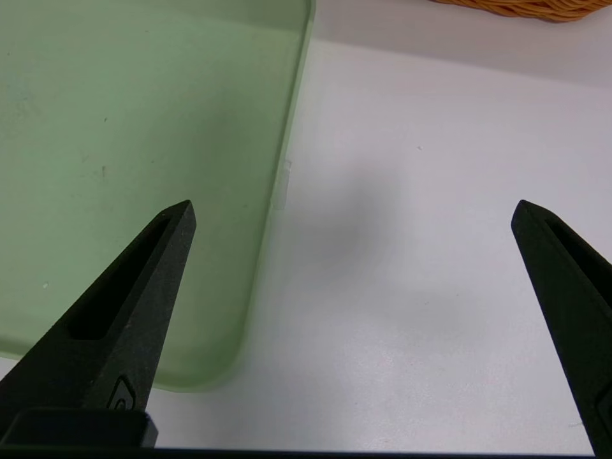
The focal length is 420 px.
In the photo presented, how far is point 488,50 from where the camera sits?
26.3cm

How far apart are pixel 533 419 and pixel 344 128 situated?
0.663 ft

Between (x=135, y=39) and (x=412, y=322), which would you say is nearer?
(x=412, y=322)

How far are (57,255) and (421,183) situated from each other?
221 millimetres

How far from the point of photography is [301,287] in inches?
9.53

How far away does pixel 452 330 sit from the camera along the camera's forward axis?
0.237m

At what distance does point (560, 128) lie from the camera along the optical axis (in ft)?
0.835

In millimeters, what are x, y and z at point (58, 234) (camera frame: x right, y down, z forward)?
(-147, 3, 248)

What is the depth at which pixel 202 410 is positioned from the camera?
0.765 ft

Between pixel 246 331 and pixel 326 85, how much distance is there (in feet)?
0.520

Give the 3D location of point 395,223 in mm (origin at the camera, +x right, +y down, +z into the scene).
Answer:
(54, -4, 247)

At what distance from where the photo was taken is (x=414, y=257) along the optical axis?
244 mm

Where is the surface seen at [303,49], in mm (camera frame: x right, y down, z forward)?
(-2, -115, 264)

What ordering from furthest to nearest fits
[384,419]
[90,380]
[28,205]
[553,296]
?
[28,205] → [384,419] → [553,296] → [90,380]

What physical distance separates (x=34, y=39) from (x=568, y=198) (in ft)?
1.152

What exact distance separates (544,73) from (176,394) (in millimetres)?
299

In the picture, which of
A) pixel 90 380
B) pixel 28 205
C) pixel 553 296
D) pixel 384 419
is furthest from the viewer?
pixel 28 205

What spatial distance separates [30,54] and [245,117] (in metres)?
0.145

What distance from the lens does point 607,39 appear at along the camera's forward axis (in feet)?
0.864

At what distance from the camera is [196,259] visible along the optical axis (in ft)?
0.804

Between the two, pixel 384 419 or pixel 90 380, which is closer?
pixel 90 380

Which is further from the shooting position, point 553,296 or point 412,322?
point 412,322

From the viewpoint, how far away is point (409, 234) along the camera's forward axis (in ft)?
0.806
